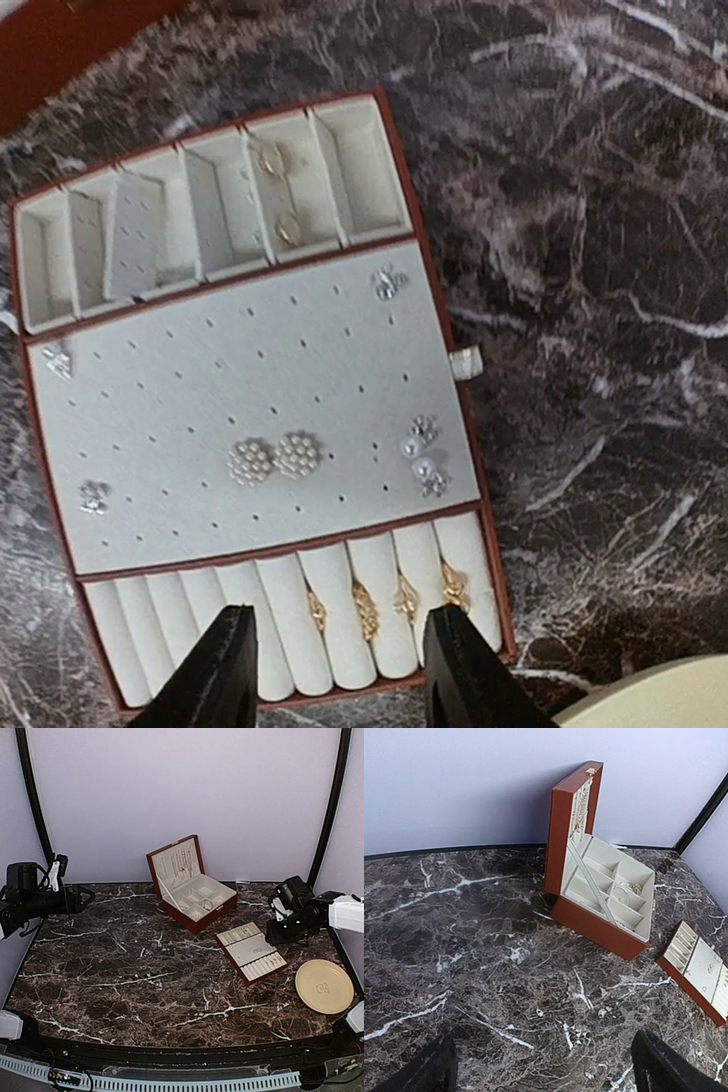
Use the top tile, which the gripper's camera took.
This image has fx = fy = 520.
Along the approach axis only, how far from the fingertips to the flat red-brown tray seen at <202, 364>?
Roughly 9.0 cm.
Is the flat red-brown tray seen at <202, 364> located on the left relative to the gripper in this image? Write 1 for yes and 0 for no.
1
